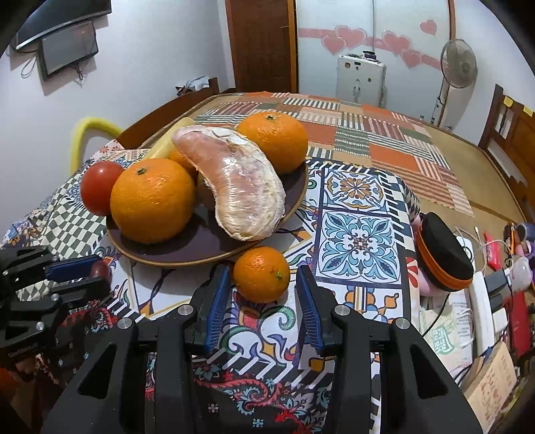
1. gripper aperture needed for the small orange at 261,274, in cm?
3.2 cm
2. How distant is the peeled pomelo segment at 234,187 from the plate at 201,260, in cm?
4.8 cm
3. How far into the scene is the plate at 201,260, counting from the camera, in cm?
11.5 cm
